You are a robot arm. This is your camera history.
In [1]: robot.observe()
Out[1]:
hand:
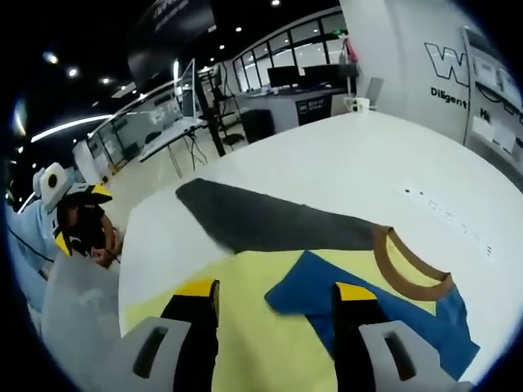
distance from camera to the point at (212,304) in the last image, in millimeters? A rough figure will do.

73

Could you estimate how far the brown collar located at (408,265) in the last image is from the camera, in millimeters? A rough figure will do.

157

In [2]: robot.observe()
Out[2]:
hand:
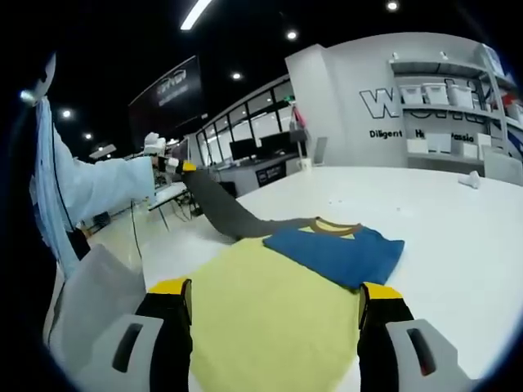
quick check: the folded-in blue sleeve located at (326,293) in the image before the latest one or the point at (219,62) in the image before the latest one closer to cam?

folded-in blue sleeve located at (326,293) in the image before the latest one

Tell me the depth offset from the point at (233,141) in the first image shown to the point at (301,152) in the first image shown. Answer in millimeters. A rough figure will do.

-2559

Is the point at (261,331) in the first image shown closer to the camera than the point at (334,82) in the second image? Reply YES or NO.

YES

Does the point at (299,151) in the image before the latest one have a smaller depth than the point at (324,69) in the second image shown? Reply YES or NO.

YES

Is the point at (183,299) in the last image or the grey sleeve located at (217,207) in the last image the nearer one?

point at (183,299) in the last image

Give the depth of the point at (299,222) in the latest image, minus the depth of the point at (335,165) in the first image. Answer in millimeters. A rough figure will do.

107

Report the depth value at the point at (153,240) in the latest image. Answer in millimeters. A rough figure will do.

575

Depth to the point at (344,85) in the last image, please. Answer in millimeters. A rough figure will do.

2034

